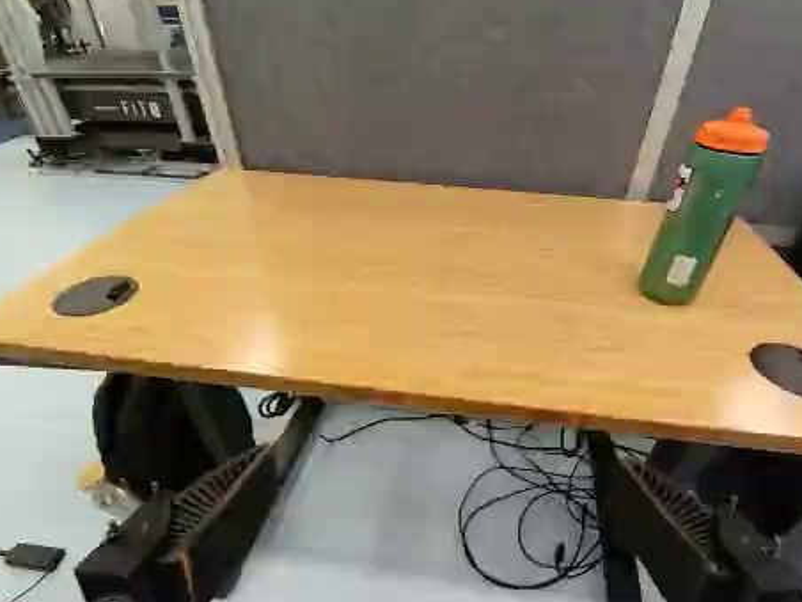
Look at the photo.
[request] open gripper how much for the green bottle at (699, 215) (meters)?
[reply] 0.066 m
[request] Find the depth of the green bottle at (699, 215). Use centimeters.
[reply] 46.0 cm
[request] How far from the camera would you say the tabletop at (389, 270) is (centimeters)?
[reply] 58.2 cm
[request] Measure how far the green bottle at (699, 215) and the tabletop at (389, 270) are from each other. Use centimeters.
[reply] 37.6 cm
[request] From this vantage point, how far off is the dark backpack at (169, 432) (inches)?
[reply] 32.0 in
